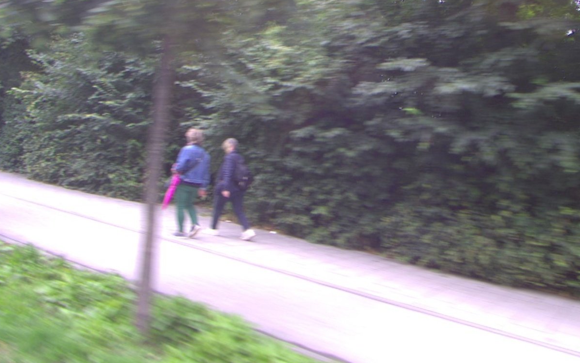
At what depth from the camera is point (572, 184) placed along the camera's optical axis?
19.9ft

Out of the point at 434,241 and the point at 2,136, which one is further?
the point at 2,136

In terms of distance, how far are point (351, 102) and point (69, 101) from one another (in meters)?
9.62

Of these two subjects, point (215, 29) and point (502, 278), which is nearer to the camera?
point (215, 29)

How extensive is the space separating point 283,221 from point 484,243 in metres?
4.20

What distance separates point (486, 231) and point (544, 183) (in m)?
1.06

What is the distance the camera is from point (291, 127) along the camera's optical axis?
8954 millimetres

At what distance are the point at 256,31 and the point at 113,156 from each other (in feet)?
35.2

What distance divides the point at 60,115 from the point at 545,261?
46.7ft

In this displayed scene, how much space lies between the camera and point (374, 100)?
24.9ft

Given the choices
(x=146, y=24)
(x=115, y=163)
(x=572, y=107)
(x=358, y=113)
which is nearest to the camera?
(x=146, y=24)

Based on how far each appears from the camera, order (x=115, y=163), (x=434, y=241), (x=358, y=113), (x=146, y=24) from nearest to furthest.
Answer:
(x=146, y=24), (x=434, y=241), (x=358, y=113), (x=115, y=163)

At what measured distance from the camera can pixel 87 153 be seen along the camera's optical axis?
13.7 metres

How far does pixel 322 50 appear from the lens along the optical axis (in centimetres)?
410

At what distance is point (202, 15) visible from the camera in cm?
332

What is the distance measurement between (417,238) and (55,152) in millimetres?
11104

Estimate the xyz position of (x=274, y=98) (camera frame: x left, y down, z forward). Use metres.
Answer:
(0.26, -1.45, 8.76)

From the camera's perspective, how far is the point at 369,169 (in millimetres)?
7857

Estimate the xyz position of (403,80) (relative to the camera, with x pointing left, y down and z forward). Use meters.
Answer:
(-1.78, -1.52, 7.28)

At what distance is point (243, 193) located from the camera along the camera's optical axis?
8249 mm

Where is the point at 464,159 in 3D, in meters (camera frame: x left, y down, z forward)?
(-3.15, -0.39, 8.29)

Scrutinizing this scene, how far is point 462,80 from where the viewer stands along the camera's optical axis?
19.2 ft

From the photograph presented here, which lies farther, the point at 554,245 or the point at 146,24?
the point at 554,245
